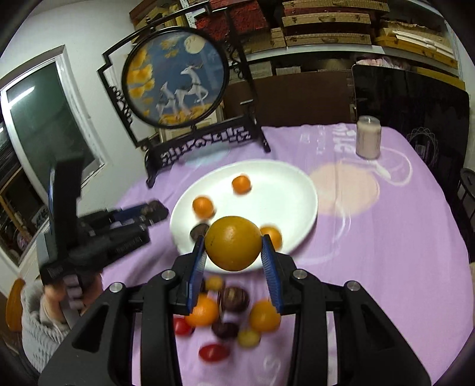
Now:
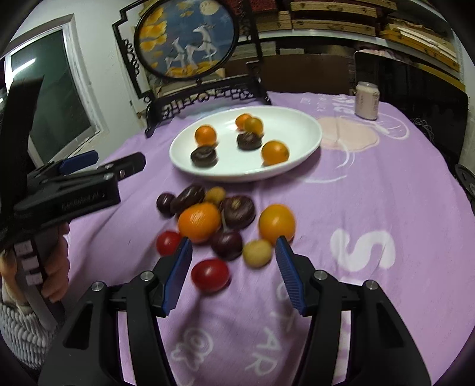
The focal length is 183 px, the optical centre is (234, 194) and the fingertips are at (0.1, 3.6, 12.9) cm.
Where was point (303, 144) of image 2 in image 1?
[297, 224]
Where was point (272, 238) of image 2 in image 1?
[259, 329]
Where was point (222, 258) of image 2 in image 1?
[221, 339]
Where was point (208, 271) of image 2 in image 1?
[211, 353]
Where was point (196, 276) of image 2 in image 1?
[202, 354]
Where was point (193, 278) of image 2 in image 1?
[200, 355]
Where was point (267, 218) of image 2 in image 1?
[256, 316]
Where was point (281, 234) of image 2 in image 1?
[267, 328]
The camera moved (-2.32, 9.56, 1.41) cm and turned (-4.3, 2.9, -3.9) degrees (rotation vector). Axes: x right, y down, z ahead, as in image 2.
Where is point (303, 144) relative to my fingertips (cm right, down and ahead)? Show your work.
Match in image 1: (297, 224)
Lens distortion: too large to triangulate
Estimated depth ≈ 27.1 cm
Right of the camera ≈ 11.0 cm
Down from the camera ≈ -8.0 cm
Offset = (right, down, depth) − fingertips = (11.0, -8.0, 27.1) − (0.1, 3.6, 12.9) = (10.9, -11.6, 14.2) cm
Would closing now pinch that exact spot? no
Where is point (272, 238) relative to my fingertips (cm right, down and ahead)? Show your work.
Match in image 1: (259, 329)
Lens distortion: too large to triangulate
Estimated depth ≈ 15.3 cm
Right of the camera ≈ 3.2 cm
Down from the camera ≈ 3.9 cm
Offset = (right, down, depth) − fingertips = (3.2, 3.9, 15.3) − (0.1, 3.6, 12.9) = (3.1, 0.3, 2.4) cm
Would closing now pinch that exact spot? no
